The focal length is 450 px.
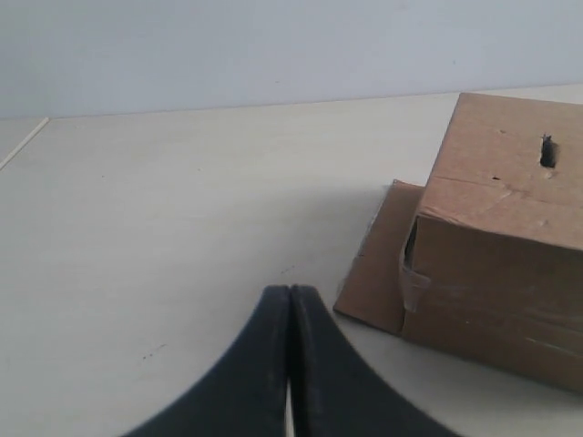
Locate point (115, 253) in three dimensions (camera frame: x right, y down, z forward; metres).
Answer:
(-0.162, 0.051, 0.418)

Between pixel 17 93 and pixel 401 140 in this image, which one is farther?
pixel 17 93

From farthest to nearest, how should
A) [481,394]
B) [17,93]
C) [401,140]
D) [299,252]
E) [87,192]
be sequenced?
[17,93], [401,140], [87,192], [299,252], [481,394]

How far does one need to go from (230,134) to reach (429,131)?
0.261 metres

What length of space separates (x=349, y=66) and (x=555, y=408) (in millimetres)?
487

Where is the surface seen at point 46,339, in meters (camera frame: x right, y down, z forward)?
(-0.185, 0.107, 0.344)

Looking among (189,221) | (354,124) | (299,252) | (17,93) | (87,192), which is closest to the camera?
(299,252)

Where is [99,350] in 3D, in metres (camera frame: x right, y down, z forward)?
(-0.139, 0.111, 0.332)

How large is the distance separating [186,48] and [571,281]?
1.755ft

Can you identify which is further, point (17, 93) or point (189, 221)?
point (17, 93)

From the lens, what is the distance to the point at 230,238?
424mm

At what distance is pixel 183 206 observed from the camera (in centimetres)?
47.4

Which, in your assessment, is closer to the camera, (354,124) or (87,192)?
(87,192)

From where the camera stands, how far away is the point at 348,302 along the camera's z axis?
0.349 m

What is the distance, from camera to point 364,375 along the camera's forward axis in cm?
7.6

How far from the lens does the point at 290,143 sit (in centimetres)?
57.2

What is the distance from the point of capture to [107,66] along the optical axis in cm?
63.1

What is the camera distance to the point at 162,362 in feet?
1.047

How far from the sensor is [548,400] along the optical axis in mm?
280

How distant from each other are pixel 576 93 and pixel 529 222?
490mm

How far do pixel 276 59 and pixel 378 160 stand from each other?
221 mm

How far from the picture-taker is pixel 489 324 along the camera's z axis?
0.285m

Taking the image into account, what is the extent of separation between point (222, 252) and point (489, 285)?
229 mm
